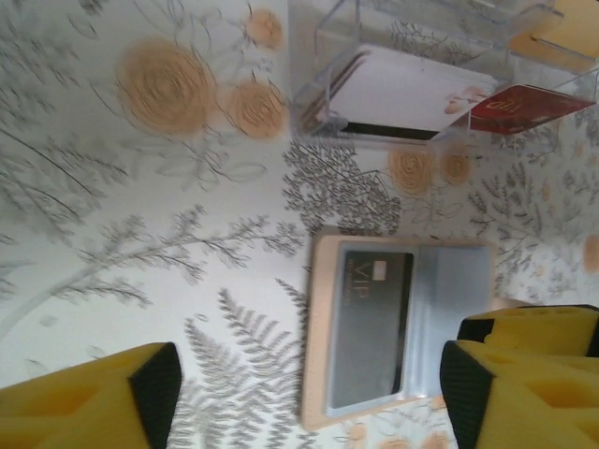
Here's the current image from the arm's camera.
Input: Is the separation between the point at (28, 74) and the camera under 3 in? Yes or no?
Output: No
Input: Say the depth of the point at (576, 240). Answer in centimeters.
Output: 33.9
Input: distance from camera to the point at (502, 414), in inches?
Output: 2.6
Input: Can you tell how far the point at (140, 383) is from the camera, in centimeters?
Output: 7.5
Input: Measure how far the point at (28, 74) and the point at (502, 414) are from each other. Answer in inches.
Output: 6.9
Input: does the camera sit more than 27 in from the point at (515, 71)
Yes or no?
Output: No
